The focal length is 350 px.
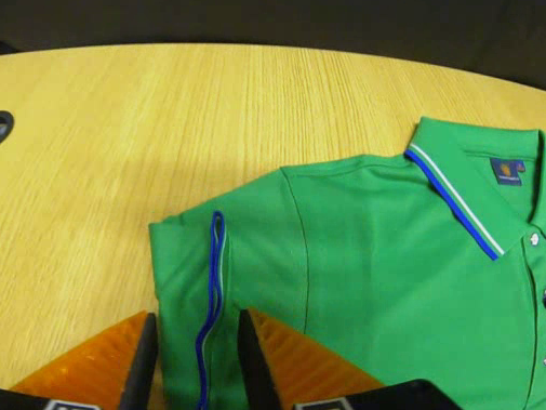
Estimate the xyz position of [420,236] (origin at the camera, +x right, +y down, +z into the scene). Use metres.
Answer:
(0.089, 0.022, 0.195)

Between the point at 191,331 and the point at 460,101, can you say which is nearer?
the point at 191,331

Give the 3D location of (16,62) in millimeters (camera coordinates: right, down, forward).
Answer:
(-268, -172, 264)

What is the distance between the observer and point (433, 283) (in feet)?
0.582

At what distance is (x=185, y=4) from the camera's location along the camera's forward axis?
25.0cm

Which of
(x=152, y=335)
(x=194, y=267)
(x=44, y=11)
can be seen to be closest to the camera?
(x=152, y=335)

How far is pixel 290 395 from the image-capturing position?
8.6 centimetres

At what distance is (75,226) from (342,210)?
0.157 meters

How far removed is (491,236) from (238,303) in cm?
16.6

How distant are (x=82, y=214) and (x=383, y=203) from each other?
0.597ft

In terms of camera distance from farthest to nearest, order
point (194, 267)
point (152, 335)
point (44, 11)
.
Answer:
1. point (44, 11)
2. point (194, 267)
3. point (152, 335)

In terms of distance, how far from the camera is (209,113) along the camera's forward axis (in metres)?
0.241

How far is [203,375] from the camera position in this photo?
0.139 metres

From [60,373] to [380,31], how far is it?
1.176 feet

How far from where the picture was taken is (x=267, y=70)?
27.9 centimetres

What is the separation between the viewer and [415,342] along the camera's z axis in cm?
15.7

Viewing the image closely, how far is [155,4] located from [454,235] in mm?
314

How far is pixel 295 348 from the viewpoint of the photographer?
0.386ft

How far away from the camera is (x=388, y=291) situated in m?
0.174

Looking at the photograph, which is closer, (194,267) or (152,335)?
(152,335)

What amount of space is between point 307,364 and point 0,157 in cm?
25.2

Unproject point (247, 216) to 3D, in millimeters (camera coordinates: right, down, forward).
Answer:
(-14, 8, 193)

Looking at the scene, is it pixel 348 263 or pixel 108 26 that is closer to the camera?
pixel 348 263
